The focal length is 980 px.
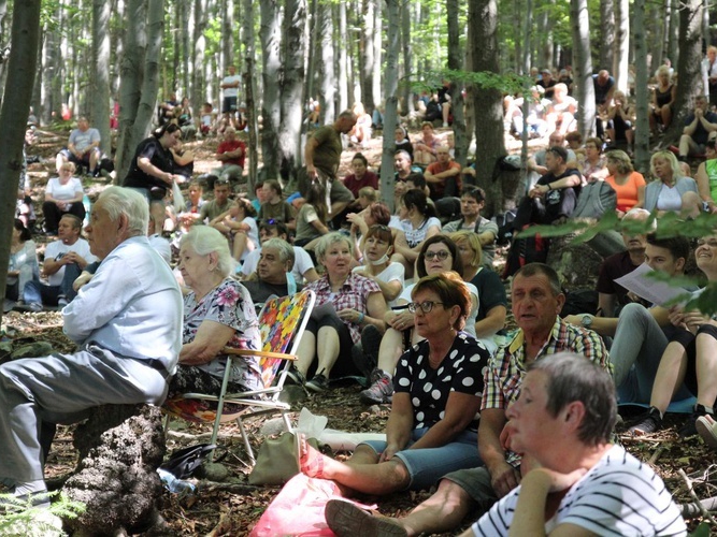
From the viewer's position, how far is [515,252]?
9707 millimetres

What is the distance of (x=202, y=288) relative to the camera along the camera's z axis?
5.75 meters

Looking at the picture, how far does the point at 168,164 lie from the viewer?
12.0 metres

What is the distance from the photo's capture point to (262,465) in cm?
506

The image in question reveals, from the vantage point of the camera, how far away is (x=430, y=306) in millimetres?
5028

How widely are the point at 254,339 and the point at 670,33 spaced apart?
25.6 m

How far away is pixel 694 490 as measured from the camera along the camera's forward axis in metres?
4.54

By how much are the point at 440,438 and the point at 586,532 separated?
2.32m

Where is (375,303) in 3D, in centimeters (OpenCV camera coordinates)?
(14, 28, 794)

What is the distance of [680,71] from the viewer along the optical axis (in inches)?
643

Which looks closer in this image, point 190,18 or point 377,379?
point 377,379

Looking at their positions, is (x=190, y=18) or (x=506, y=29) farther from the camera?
(x=190, y=18)

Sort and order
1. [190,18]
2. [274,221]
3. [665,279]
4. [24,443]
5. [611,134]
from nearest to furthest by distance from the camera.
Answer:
[665,279] → [24,443] → [274,221] → [611,134] → [190,18]

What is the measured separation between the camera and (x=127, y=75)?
46.5 ft

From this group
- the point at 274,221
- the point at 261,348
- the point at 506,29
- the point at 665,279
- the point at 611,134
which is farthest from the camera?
the point at 506,29

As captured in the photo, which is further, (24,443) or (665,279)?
(24,443)

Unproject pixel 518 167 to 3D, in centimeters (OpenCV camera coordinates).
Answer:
(200, -127, 1220)

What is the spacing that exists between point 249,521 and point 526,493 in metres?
2.42

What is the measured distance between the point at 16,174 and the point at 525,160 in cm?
966

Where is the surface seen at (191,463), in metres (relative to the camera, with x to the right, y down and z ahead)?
(-0.92, 1.07, 5.36)

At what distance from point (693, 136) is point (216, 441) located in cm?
1112

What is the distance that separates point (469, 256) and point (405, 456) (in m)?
2.60

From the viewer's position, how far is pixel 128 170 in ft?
41.4
